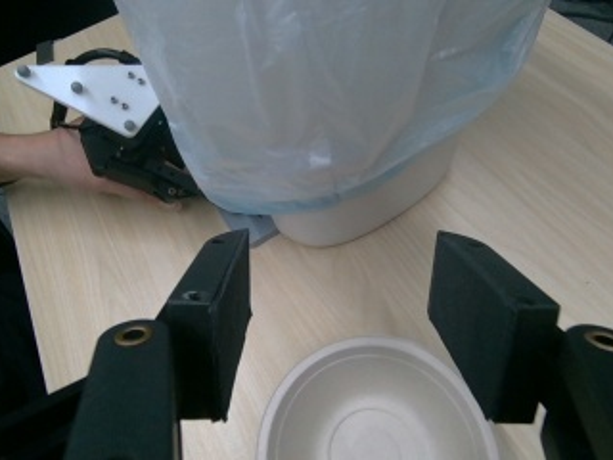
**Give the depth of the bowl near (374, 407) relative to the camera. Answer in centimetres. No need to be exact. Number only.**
28

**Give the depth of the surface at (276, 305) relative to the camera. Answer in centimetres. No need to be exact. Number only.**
33

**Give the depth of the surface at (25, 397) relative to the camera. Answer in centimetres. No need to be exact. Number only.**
37

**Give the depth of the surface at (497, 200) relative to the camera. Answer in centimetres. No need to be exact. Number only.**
35

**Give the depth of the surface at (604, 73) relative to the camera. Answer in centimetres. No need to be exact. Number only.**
40

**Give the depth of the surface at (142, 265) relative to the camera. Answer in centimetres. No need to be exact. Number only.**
36

